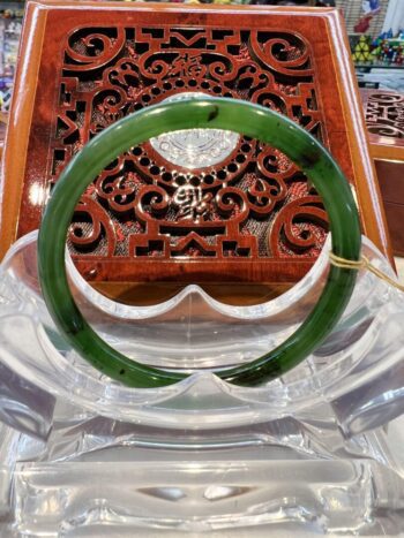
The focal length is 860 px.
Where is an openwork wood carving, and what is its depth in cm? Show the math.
Pixel: (155, 169)
Opposite edges: (65, 52), (321, 245)
Span in the image = sqrt((321 - 65)^2 + (245 - 52)^2) = 321 px
Actual span: about 9.8 cm
Distance from the camera = focal length * actual span / span in the image = 860 * 9.8 / 321 = 26.3 cm
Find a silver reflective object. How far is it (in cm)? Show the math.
Pixel: (195, 143)
Opposite edges: (150, 138), (234, 149)
Span in the image = sqrt((234 - 150)^2 + (149 - 138)^2) = 85 px
Actual span: about 2.6 cm
Distance from the camera = focal length * actual span / span in the image = 860 * 2.6 / 85 = 26.3 cm
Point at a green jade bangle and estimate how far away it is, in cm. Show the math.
Pixel: (177, 121)
Opposite edges: (38, 262), (354, 204)
Span in the image = sqrt((354 - 38)^2 + (262 - 204)^2) = 321 px
Actual span: about 7.0 cm
Distance from the camera = focal length * actual span / span in the image = 860 * 7.0 / 321 = 18.8 cm
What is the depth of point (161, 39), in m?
0.28
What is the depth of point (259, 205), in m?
0.26
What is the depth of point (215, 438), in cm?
19.4
